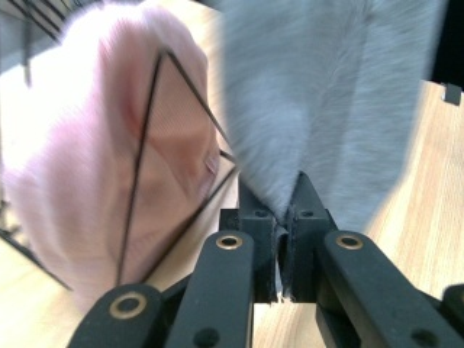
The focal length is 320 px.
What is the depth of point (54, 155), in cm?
12.7
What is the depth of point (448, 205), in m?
0.32
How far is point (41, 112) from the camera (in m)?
0.13
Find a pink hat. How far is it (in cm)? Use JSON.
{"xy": [74, 163], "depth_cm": 12.9}
